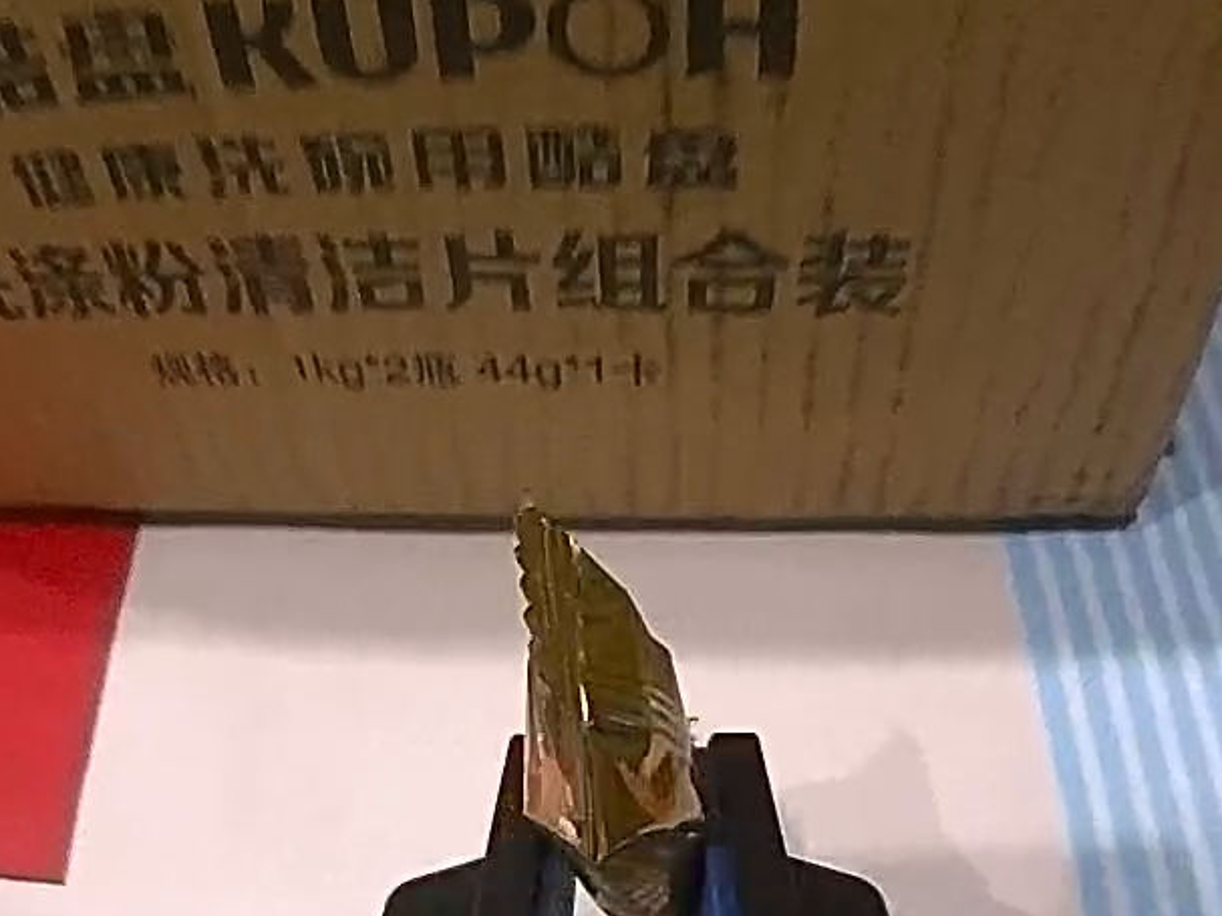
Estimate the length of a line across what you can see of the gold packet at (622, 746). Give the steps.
True size: about 1.4 cm
Edges: (528, 749), (693, 745)
Size in pixels = sqrt((693 - 528)^2 + (749 - 745)^2) = 165 px
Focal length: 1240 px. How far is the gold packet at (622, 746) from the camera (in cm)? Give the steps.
Distance = focal length * true size / size in pixels = 1240 * 1.4 / 165 = 10.5 cm
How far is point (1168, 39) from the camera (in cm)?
14.0
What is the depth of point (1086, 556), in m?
0.208
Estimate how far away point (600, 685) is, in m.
0.102
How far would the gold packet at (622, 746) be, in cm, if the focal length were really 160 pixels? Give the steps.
Distance = focal length * true size / size in pixels = 160 * 1.4 / 165 = 1.4 cm
